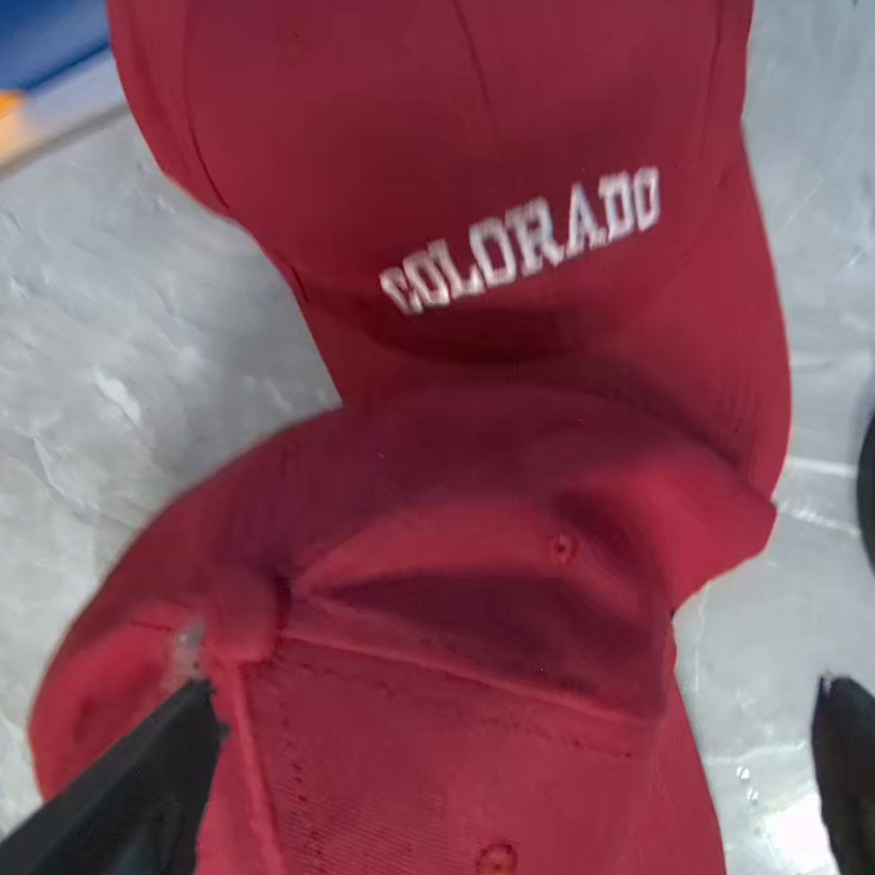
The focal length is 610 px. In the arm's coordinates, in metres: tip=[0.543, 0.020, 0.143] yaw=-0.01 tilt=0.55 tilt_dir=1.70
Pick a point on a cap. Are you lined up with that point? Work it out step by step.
Cap: pixel (428, 575)
Going straight down, the gripper lands at: (530, 650)
Error right in the image ≈ -0.020 m
Error up in the image ≈ 0.014 m
Image right, in the arm's axes = (cos(yaw), sin(yaw)) = (cos(-0.01), sin(-0.01)) = (1.000, -0.010)
Image up, in the arm's axes = (-sin(yaw), cos(yaw)) = (0.010, 1.000)
Move = error right × image right + error up × image up = -0.020 × (1.000, -0.010) + 0.014 × (0.010, 1.000) = (-0.020, 0.014) m
Goal = tip + move = (0.543, 0.020) + (-0.020, 0.014) = (0.523, 0.034) m
Length of the move = √((-0.020)² + 0.014²) = 0.024 m
Lined up (within 0.02 m)? 0.024 ≥ 0.02, so no
